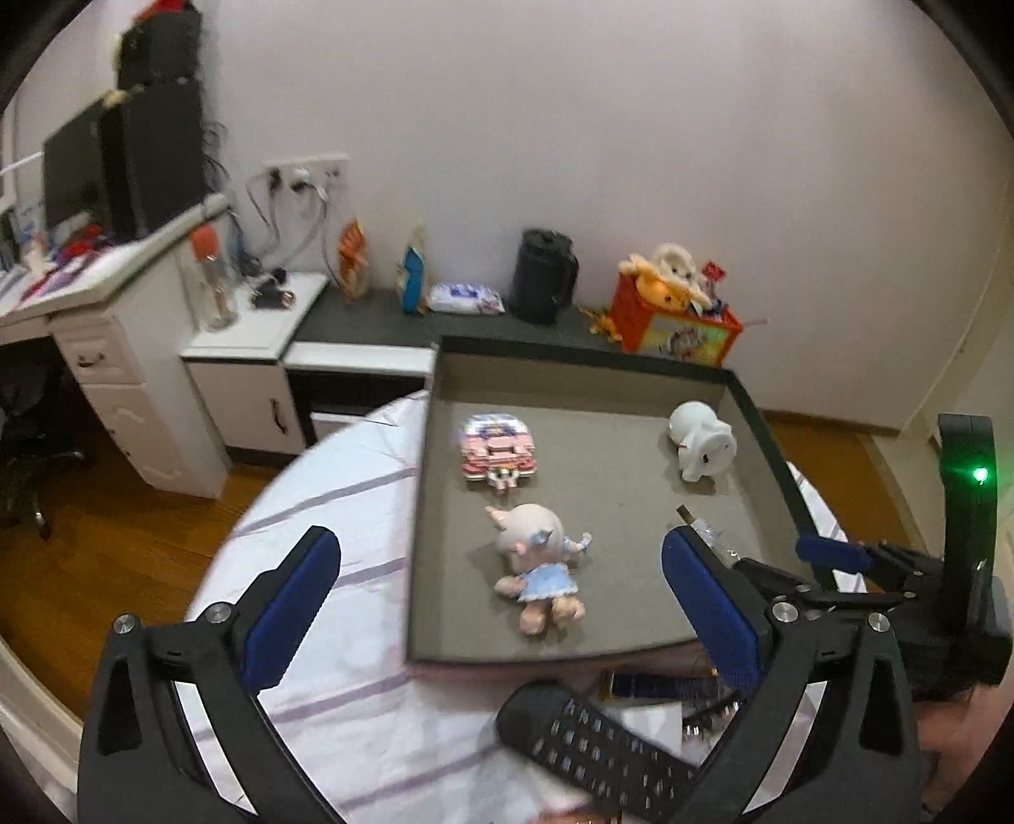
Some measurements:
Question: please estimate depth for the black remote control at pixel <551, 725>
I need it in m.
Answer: 0.14 m

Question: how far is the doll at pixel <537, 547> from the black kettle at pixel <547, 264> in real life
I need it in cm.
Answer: 80 cm

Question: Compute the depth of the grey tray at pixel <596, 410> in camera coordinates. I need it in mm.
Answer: 337 mm

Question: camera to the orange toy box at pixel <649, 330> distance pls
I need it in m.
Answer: 0.91 m

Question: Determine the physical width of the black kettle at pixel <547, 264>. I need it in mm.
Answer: 152 mm

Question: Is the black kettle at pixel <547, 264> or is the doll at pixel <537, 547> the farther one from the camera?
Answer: The black kettle

